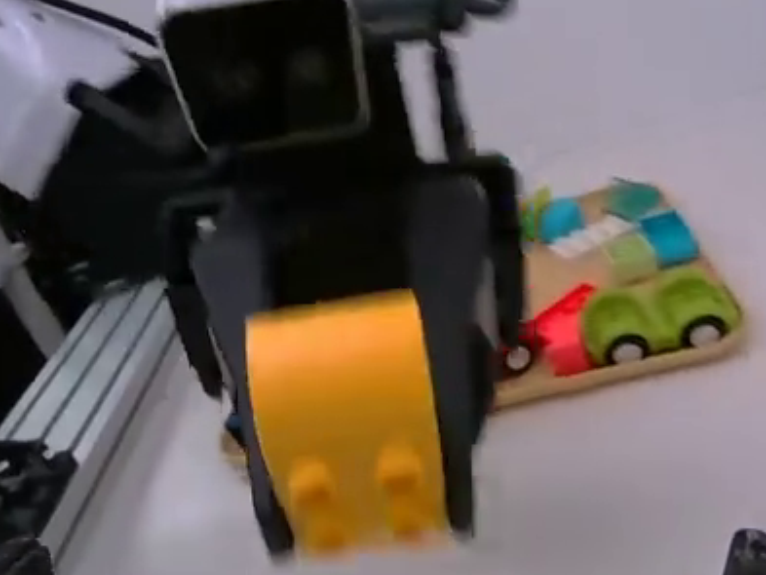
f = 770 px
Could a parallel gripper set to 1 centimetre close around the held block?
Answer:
no
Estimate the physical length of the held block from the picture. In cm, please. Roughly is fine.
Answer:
5 centimetres
